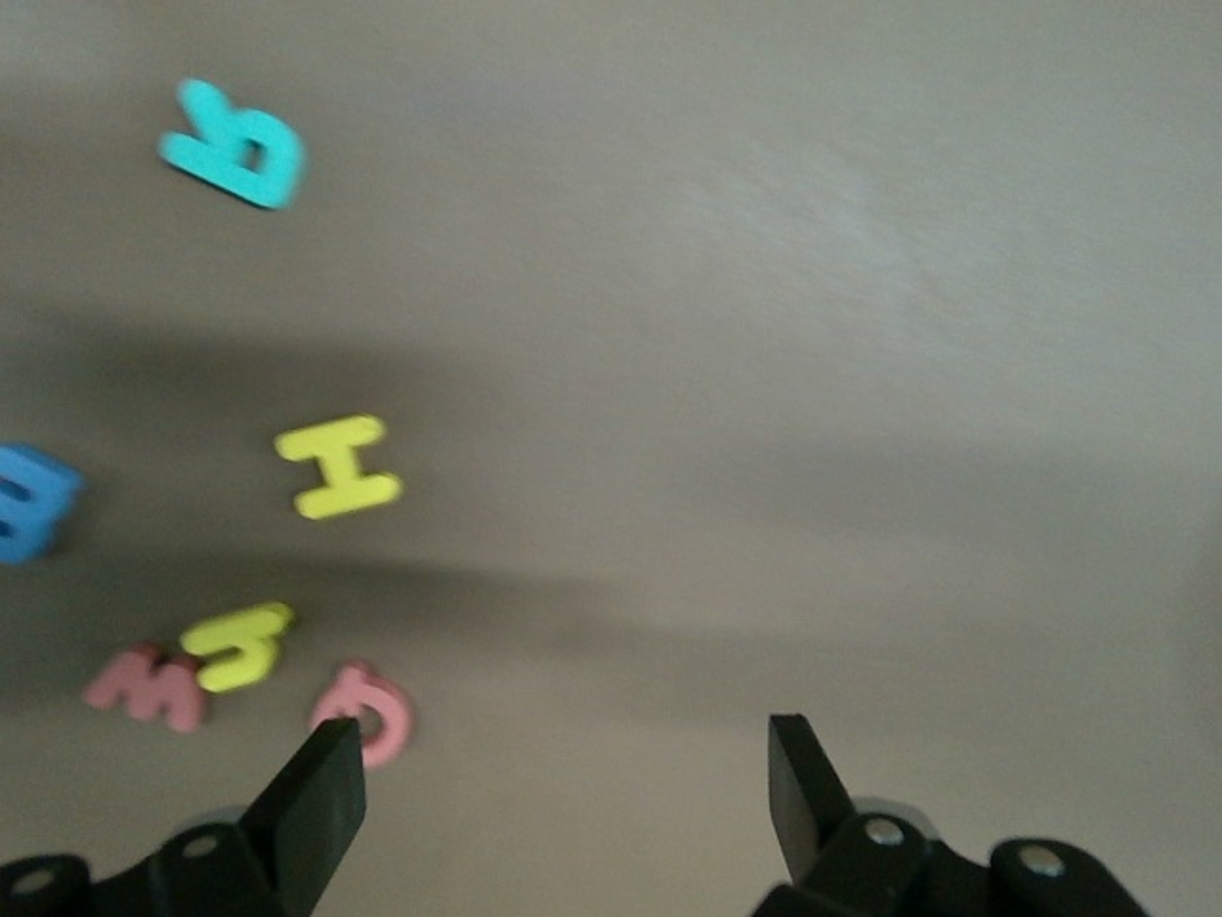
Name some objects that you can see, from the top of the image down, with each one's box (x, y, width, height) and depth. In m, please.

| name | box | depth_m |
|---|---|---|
| blue letter | [160, 80, 146, 128] | 0.223 |
| yellow letter | [275, 415, 128, 105] | 0.238 |
| blue letter | [0, 443, 82, 121] | 0.231 |
| yellow letter | [181, 602, 111, 91] | 0.248 |
| pink letter | [84, 644, 122, 90] | 0.247 |
| pink letter | [311, 661, 101, 109] | 0.256 |

